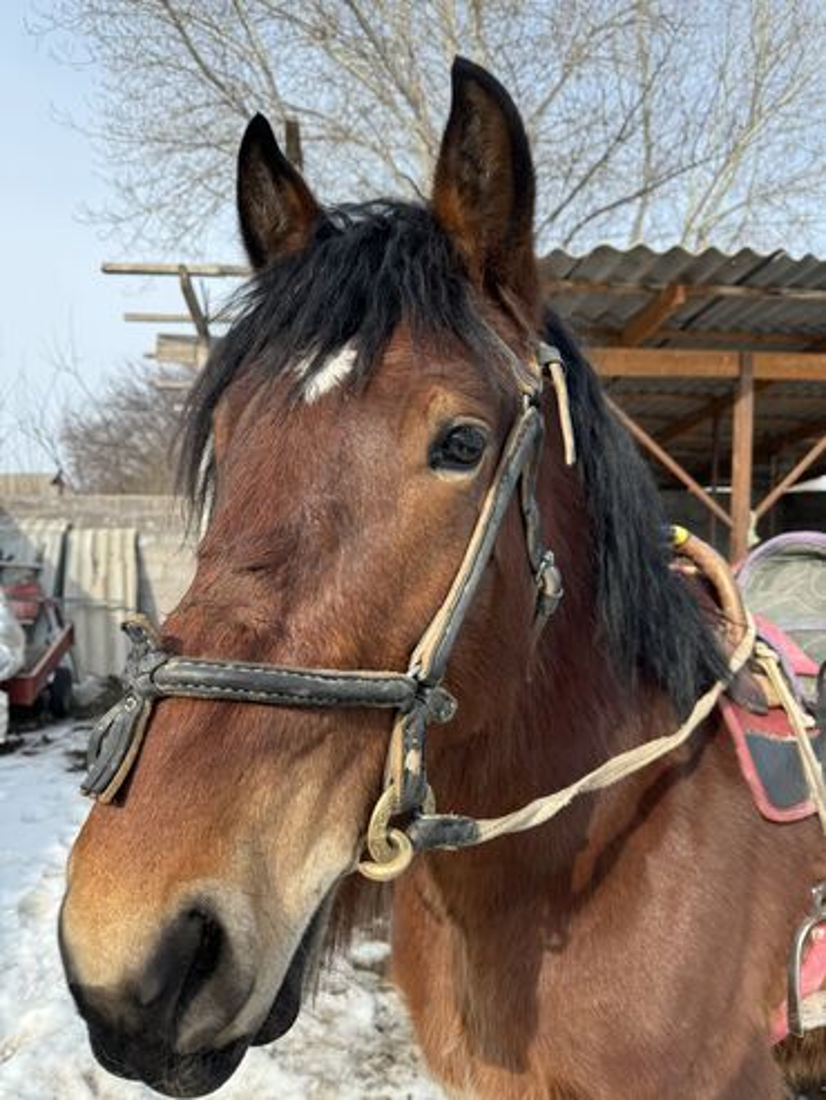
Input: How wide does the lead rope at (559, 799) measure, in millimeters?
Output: Approximately 19 mm
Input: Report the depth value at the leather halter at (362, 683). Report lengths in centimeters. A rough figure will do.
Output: Approximately 113 cm
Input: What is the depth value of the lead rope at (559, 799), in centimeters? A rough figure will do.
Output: Approximately 135 cm
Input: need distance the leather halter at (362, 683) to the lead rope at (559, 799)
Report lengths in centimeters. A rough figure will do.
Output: Approximately 35 cm
